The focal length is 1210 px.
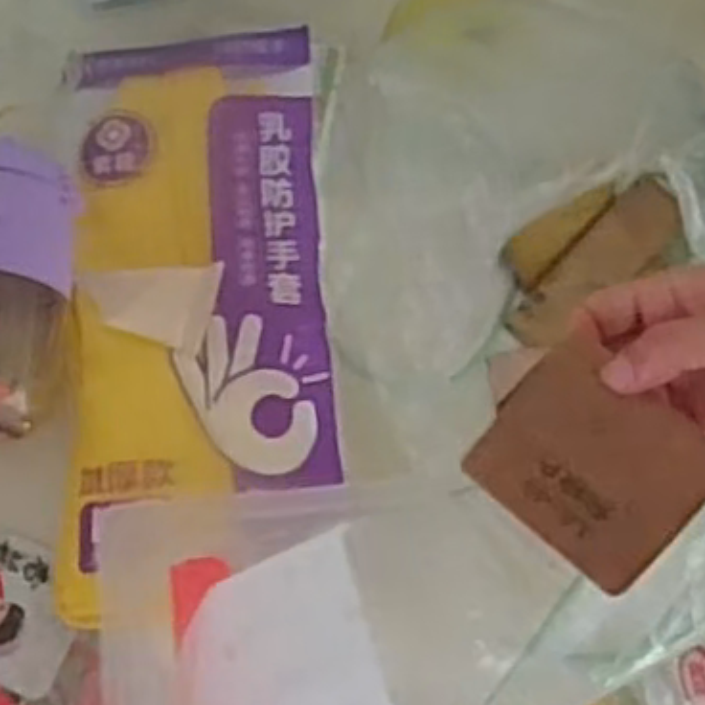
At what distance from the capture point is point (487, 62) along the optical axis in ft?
2.074

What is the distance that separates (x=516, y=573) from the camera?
616 mm

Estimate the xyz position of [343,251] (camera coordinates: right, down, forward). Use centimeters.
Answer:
(-0.5, -5.2, 62.3)

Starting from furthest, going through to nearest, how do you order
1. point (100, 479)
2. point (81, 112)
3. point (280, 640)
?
1. point (81, 112)
2. point (100, 479)
3. point (280, 640)

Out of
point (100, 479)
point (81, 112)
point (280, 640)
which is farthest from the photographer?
point (81, 112)

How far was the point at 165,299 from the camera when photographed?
24.36 inches

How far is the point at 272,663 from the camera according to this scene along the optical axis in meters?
0.440

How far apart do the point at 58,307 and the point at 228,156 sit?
0.124 m

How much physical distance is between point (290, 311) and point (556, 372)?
0.191m

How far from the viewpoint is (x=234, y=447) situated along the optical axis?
0.594m

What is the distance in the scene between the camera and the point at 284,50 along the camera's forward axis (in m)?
0.659

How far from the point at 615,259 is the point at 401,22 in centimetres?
18.4

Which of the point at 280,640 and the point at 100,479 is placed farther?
the point at 100,479

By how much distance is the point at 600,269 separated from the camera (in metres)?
0.701

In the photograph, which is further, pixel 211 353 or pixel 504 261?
pixel 504 261

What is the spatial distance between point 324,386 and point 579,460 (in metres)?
0.187

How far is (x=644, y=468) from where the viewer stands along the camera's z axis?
1.473ft

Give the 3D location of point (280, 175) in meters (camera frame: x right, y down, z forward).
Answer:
(-0.038, -0.095, 0.639)

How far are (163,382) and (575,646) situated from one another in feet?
0.783

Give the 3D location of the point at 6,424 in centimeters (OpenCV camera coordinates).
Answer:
(-16.7, 3.5, 57.1)

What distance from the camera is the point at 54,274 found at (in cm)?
59.9

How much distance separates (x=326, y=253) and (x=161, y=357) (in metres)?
0.102

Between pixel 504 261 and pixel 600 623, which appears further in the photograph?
pixel 504 261
